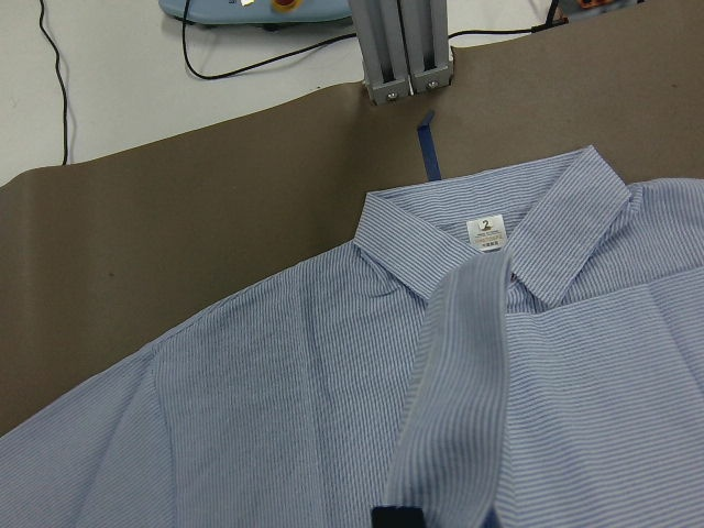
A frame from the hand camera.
What distance is the neck label at pixel (487, 234) from the camera at?
369 millimeters or so.

Give the 3D distance separating the neck label at pixel (487, 234) and the spot at pixel (319, 91).
I get 187 millimeters.

Tell me the distance between the camera and the spot at pixel (481, 124).
Depth: 395 millimeters.

Need depth of the spot at pixel (318, 174) from the camera.
Around 411 millimeters.

Quick one: depth of the spot at pixel (218, 396)?
Looks like 374 millimeters.

how far apart the spot at pixel (377, 112) and the spot at pixel (318, 174)
roughly 70 millimeters

How much distance separates the camera from the spot at pixel (319, 91)?
Close to 430 millimeters.

